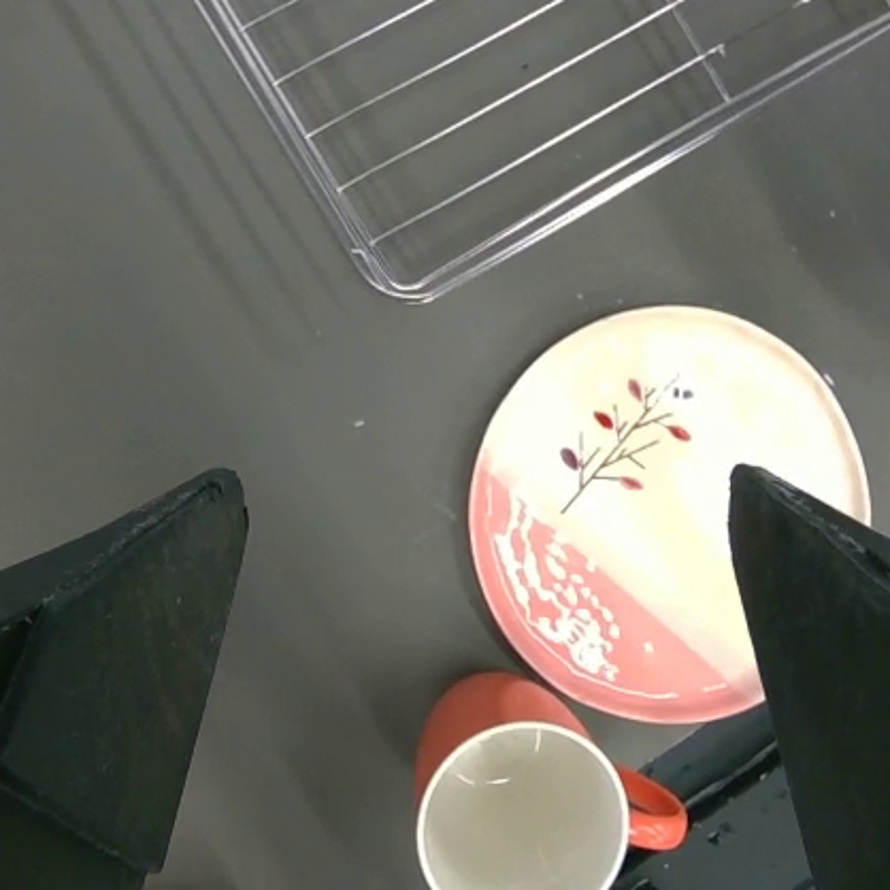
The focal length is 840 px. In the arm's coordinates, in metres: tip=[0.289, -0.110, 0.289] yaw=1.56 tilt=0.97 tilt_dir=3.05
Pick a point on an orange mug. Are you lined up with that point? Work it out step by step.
Orange mug: at (524, 805)
Where the gripper would land if lowered vertically: (425, 469)
Gap right in the picture ≈ 0.045 m
Gap up in the picture ≈ -0.154 m
Picture right, in the arm's axes = (cos(yaw), sin(yaw)) = (cos(1.56), sin(1.56)) = (0.011, 1.000)
Picture up, in the arm's axes = (-sin(yaw), cos(yaw)) = (-1.000, 0.011)
Move = gap right · picture right + gap up · picture up = 0.045 · (0.011, 1.000) + (-0.154) · (-1.000, 0.011) = (0.154, 0.043) m
New position = tip + move = (0.289, -0.110) + (0.154, 0.043) = (0.443, -0.067) m
Length of the move = √(0.154² + 0.043²) = 0.160 m
Lined up (within 0.02 m)? 0.160 ≥ 0.02, so no
